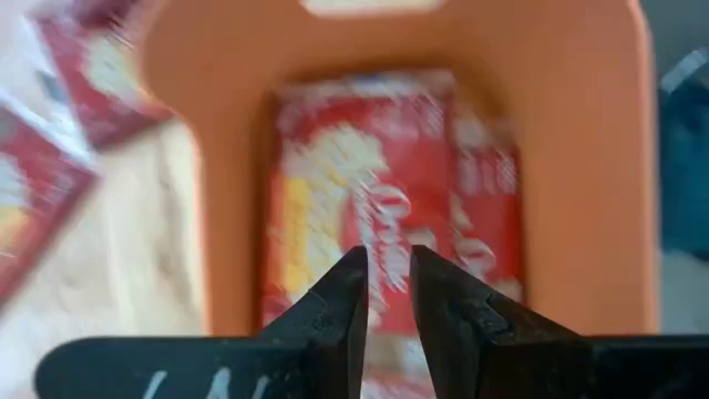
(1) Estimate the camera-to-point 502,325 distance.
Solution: about 2.4 in
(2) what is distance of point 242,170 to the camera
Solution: about 8.0 in
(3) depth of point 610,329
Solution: about 4.9 in
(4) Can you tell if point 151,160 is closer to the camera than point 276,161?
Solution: no
